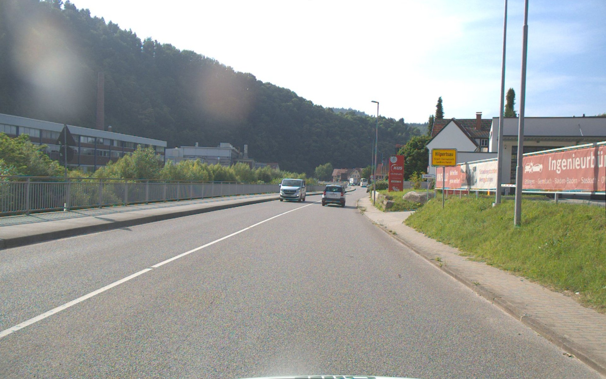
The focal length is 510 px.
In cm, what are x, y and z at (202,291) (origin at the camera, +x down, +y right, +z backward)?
(132, -139, -674)

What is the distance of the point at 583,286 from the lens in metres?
7.29

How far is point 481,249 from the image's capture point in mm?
11460

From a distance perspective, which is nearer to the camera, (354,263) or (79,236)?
(354,263)

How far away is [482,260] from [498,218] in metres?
2.29

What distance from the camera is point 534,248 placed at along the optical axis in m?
9.60

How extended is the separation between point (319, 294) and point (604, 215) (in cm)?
564

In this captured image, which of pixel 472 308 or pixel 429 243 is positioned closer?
pixel 472 308

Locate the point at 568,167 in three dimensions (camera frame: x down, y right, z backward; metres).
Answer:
(-0.42, 5.88, -11.50)

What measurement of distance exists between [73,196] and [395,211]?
17292mm

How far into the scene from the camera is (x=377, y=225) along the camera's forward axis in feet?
66.7

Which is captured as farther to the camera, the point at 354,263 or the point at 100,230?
the point at 100,230

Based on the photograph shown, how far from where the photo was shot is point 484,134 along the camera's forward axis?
70263 mm

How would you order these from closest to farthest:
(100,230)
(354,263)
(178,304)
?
(178,304), (354,263), (100,230)

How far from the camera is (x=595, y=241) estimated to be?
26.8 ft

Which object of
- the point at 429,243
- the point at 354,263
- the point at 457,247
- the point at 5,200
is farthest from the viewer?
the point at 5,200

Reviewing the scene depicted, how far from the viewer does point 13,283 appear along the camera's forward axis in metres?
6.92

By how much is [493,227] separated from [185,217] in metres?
11.9

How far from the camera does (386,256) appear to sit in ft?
36.3

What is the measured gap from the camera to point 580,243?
8.41 metres

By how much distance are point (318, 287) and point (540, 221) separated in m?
5.82

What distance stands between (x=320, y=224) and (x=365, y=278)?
1093cm

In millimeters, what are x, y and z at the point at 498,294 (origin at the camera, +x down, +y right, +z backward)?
(1411, 2622, -7005)
